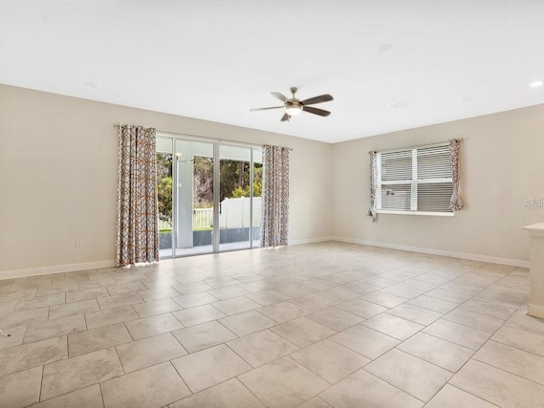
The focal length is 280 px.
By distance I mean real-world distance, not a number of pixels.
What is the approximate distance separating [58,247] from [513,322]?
6.00 m

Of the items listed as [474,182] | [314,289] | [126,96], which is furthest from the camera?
[474,182]

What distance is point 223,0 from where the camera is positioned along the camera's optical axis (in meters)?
2.34

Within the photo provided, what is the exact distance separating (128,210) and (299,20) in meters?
4.03

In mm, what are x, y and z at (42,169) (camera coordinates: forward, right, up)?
(4313, -3508, 526)

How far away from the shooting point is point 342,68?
3462mm

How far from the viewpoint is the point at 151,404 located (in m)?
1.60

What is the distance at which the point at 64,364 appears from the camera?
200cm

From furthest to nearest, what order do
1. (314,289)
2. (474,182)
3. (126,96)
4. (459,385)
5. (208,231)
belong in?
(208,231)
(474,182)
(126,96)
(314,289)
(459,385)

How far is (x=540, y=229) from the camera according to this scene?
280 centimetres

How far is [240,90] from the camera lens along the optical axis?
13.8ft

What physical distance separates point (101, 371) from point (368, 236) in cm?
645

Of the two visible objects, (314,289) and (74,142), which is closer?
(314,289)

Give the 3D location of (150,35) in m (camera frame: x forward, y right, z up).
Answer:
(2.85, -1.23, 1.71)

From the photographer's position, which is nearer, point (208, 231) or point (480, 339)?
point (480, 339)

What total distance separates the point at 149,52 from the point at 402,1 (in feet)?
8.57

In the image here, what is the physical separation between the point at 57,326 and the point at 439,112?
6.36m

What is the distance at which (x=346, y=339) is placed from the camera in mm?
2352

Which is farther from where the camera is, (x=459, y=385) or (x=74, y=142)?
(x=74, y=142)

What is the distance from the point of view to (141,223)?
4.98 meters

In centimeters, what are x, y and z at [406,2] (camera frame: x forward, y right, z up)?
(231, 112, 168)

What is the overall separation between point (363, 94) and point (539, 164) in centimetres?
326

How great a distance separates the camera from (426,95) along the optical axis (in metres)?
4.30
